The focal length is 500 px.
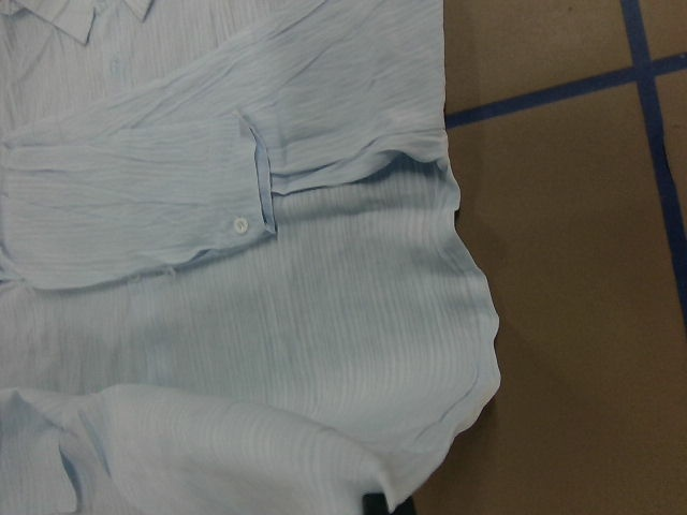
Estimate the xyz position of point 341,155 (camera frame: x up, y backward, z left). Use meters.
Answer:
(0.074, -0.366, 0.002)

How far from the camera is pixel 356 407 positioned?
0.361 meters

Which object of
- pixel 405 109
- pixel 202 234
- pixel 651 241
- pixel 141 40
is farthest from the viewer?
pixel 141 40

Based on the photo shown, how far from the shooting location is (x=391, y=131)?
0.338m

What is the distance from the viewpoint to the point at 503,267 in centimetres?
33.1

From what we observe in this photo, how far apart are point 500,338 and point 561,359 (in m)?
0.039

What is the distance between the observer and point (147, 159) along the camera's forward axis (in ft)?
1.404

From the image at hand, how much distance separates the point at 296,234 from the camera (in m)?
0.381

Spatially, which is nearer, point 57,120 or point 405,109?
point 405,109

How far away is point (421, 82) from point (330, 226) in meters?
0.120

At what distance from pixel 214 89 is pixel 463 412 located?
31.3 centimetres

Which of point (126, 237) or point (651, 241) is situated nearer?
point (651, 241)

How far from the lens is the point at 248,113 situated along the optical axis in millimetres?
396

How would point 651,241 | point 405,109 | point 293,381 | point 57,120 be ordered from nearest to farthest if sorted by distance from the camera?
point 651,241 < point 405,109 < point 293,381 < point 57,120

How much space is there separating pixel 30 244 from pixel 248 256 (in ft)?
0.776

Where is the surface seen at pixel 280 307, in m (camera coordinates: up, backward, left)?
(-0.040, -0.385, 0.050)

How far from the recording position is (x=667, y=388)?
29.8 cm

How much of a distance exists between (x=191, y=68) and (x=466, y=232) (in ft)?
0.873

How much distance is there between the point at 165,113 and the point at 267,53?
0.105 meters

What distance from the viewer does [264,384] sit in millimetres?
388

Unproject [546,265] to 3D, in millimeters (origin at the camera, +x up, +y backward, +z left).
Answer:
(-6, -322, -131)

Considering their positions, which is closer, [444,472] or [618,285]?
[618,285]

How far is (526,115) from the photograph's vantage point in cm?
32.8
